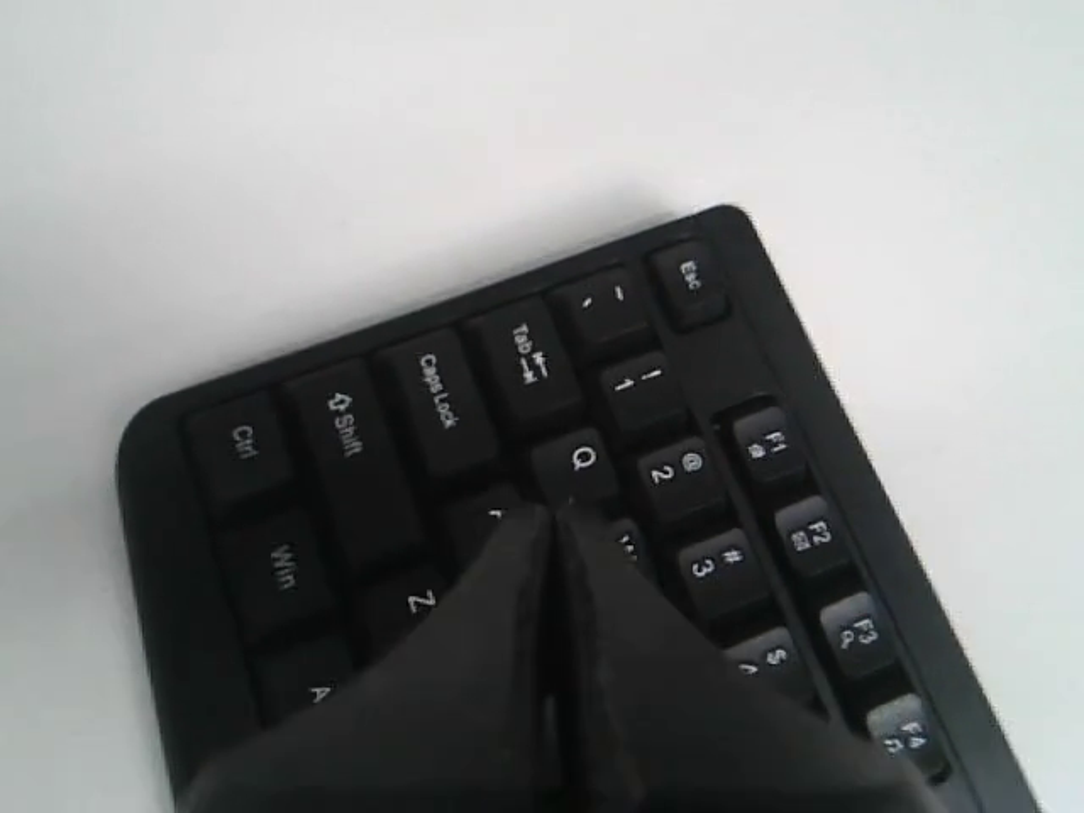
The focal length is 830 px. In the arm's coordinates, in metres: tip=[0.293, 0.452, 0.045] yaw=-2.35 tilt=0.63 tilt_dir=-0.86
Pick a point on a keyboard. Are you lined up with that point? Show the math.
Keyboard: at (341, 437)
Going straight down, the gripper lands at: (526, 608)
Error right in the image ~ -0.037 m
Error up in the image ~ 0.031 m
Image right, in the arm's axes = (cos(yaw), sin(yaw)) = (cos(-2.35), sin(-2.35)) = (-0.703, -0.711)
Image up, in the arm's axes = (-sin(yaw), cos(yaw)) = (0.711, -0.703)
Move = error right * image right + error up * image up = -0.037 * (-0.703, -0.711) + 0.031 * (0.711, -0.703) = (0.048, 0.005) m
New position = tip + move = (0.293, 0.452) + (0.048, 0.005) = (0.341, 0.457) m
Length of the move = sqrt(0.048**2 + 0.005**2) = 0.048 m
Lined up (within 0.02 m)? 0.048 >= 0.02, so no
